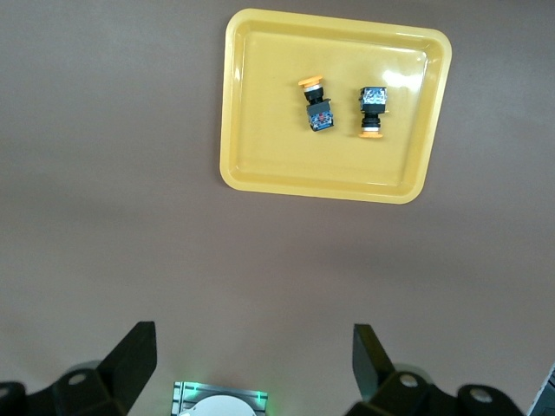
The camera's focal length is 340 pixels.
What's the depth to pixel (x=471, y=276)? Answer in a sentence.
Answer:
In this image, the depth of pixel (x=471, y=276) is roughly 24.8 inches.
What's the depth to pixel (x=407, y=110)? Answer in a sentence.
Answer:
In this image, the depth of pixel (x=407, y=110) is roughly 21.3 inches.
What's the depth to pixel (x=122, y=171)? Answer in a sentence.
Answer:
In this image, the depth of pixel (x=122, y=171) is roughly 22.0 inches.
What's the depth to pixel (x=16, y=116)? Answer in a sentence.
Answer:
In this image, the depth of pixel (x=16, y=116) is roughly 20.9 inches.
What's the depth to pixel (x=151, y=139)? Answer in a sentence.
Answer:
In this image, the depth of pixel (x=151, y=139) is roughly 21.5 inches.
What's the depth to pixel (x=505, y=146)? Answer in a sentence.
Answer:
In this image, the depth of pixel (x=505, y=146) is roughly 22.1 inches.
